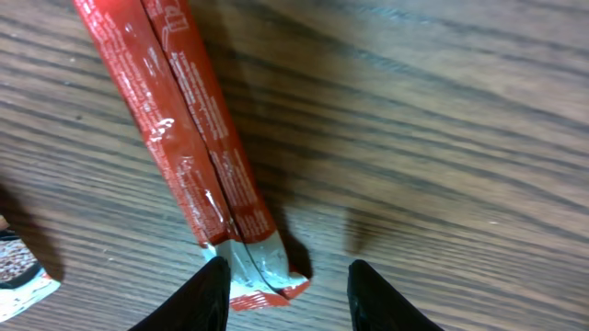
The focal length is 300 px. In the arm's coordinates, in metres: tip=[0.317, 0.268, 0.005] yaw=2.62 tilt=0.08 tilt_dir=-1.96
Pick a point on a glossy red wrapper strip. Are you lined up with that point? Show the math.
Glossy red wrapper strip: pixel (185, 124)
Going straight down, the gripper lands at: (291, 264)
Gap right in the picture ≈ -0.029 m
Gap up in the picture ≈ 0.048 m
Picture right, in the arm's axes = (cos(yaw), sin(yaw)) = (cos(2.62), sin(2.62)) = (-0.867, 0.498)
Picture up, in the arm's axes = (-sin(yaw), cos(yaw)) = (-0.498, -0.867)
Move = gap right · picture right + gap up · picture up = -0.029 · (-0.867, 0.498) + 0.048 · (-0.498, -0.867) = (0.001, -0.056) m
Goal = tip + move = (0.317, 0.268) + (0.001, -0.056) = (0.318, 0.212) m
Distance to move = √(0.001² + (-0.056)²) = 0.056 m
Lined up (within 0.02 m)? 0.056 ≥ 0.02, so no
